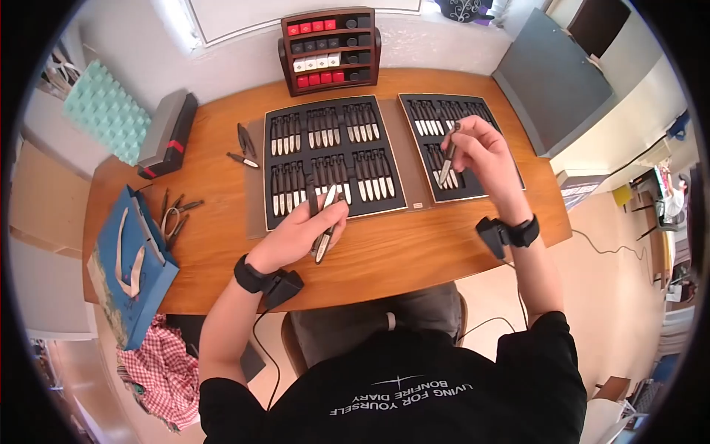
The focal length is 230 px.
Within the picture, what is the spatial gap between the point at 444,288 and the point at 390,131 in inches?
15.29

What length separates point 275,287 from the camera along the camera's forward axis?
28.5 cm

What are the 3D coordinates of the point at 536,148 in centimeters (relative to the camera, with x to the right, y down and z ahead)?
(44.6, -18.1, 41.3)

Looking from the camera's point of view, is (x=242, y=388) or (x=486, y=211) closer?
(x=242, y=388)

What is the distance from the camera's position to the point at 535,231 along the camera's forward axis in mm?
241

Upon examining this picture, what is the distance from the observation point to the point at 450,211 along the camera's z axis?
368mm

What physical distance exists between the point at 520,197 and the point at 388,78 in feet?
1.33

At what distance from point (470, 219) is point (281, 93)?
1.562ft

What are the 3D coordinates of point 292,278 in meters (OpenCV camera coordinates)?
(-0.087, 0.077, 0.292)

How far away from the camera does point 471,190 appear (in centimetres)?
37.2

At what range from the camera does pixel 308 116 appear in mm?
394

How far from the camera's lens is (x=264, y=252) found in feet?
0.84

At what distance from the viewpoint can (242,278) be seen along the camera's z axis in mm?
261

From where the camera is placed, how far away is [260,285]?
0.28 metres

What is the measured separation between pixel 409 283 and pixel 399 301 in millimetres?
184

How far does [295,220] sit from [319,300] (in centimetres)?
14.0

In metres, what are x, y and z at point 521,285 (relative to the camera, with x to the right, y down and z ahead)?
(0.271, 0.107, 0.292)

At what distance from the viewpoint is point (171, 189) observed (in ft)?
1.20

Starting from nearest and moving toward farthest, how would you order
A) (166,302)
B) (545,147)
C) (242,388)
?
(242,388)
(166,302)
(545,147)

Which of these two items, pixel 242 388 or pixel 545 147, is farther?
pixel 545 147

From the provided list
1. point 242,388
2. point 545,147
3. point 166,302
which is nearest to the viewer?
point 242,388

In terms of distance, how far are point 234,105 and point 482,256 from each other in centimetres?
61.6
